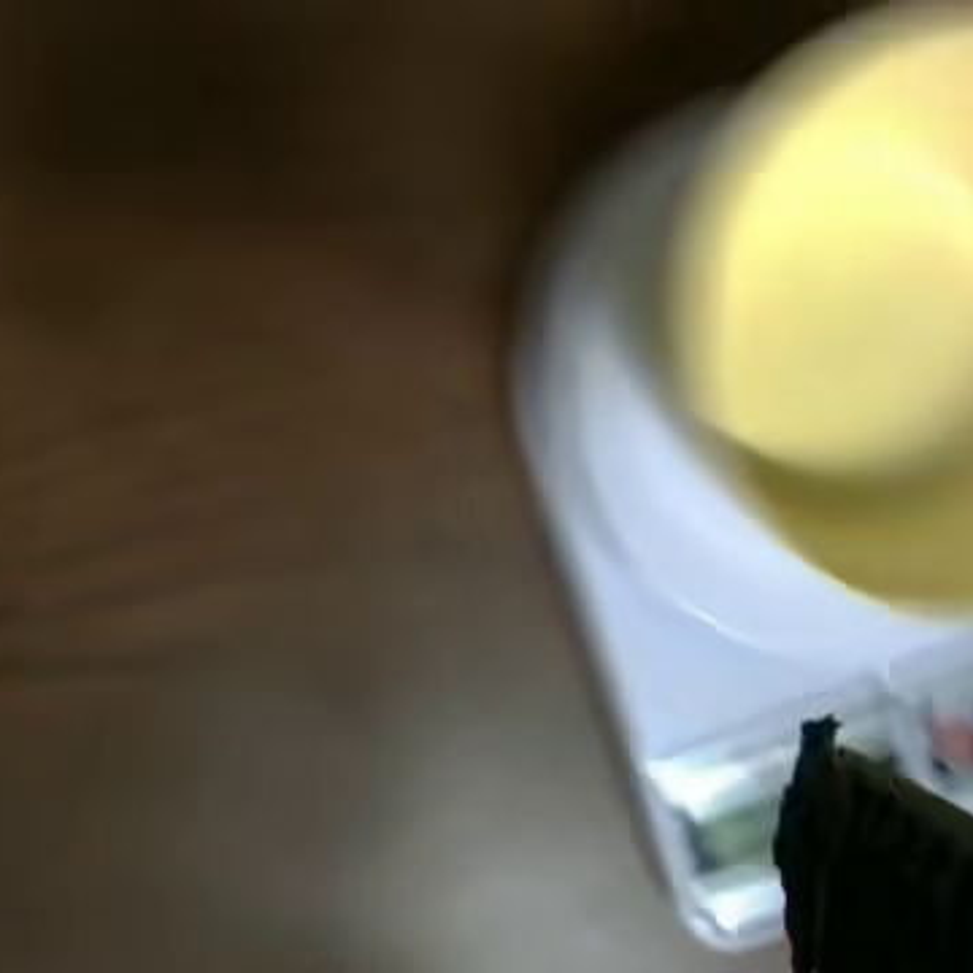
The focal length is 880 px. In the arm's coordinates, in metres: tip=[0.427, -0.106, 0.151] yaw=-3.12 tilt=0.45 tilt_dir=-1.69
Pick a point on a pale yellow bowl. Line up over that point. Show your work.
Pale yellow bowl: pixel (950, 293)
Where the gripper would land: (334, 596)
Offset right in the image ≈ 0.147 m
Offset up in the image ≈ 0.081 m
Image right, in the arm's axes = (cos(yaw), sin(yaw)) = (cos(-3.12), sin(-3.12)) = (-1.000, -0.022)
Image up, in the arm's axes = (-sin(yaw), cos(yaw)) = (0.022, -1.000)
Move = offset right · image right + offset up · image up = 0.147 · (-1.000, -0.022) + 0.081 · (0.022, -1.000) = (-0.145, -0.084) m
New position = tip + move = (0.427, -0.106) + (-0.145, -0.084) = (0.282, -0.190) m
Distance to move = √((-0.145)² + (-0.084)²) = 0.168 m
Lined up before the move (within 0.02 m)? 0.168 ≥ 0.02, so no
